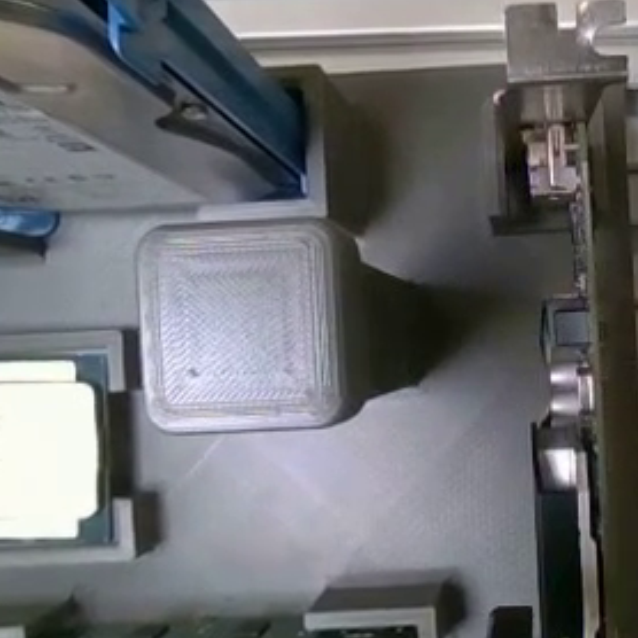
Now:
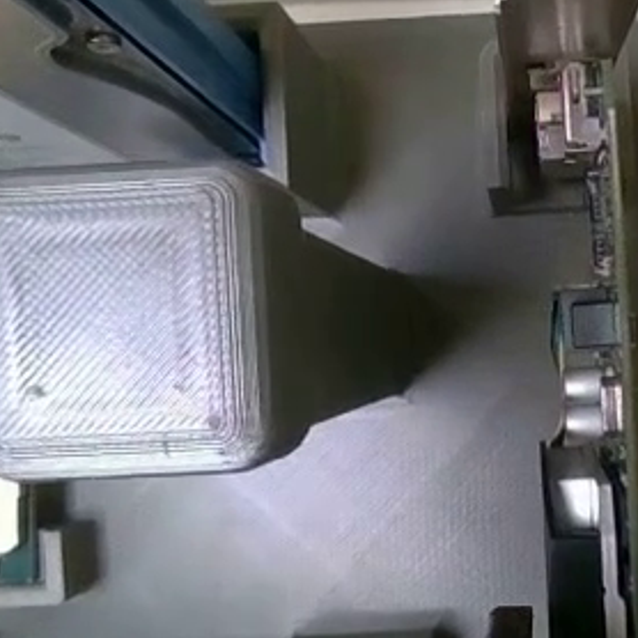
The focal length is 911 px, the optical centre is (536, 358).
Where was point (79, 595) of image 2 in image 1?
[146, 553]
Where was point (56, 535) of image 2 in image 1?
[128, 503]
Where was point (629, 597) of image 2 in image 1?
[599, 539]
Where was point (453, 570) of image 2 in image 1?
[459, 533]
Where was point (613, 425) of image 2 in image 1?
[586, 406]
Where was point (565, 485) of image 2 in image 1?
[550, 453]
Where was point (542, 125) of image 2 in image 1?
[533, 167]
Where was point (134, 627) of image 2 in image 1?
[191, 581]
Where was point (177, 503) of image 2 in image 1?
[226, 479]
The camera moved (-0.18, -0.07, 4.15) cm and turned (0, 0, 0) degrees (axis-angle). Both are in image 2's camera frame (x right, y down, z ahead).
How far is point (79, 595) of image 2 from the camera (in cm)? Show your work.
Same point in image 1: (146, 553)
Lens distortion: small
With the camera's turn undone = (146, 553) rotated by (0, 0, 0) degrees = (146, 553)
Parallax in x = 146 - 79 = 67 px
Pixels from centre = 146 - 536 = -390 px
Depth = (focal length * move right - pixels from centre * move ahead) / parallax = (911 * (-0.18) - (-390) * 4.15) / 67 = (-163.98 - (-1618.5)) / 67 = 1454.52 / 67 = 21.7 cm
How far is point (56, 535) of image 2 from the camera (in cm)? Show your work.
Same point in image 1: (128, 503)
Lens distortion: small
With the camera's turn undone = (128, 503) rotated by (0, 0, 0) degrees = (128, 503)
Parallax in x = 128 - 56 = 72 px
Pixels from centre = 128 - 536 = -408 px
Depth = (focal length * move right - pixels from centre * move ahead) / parallax = (911 * (-0.18) - (-408) * 4.15) / 72 = (-163.98 - (-1693.2)) / 72 = 1529.22 / 72 = 21.2 cm
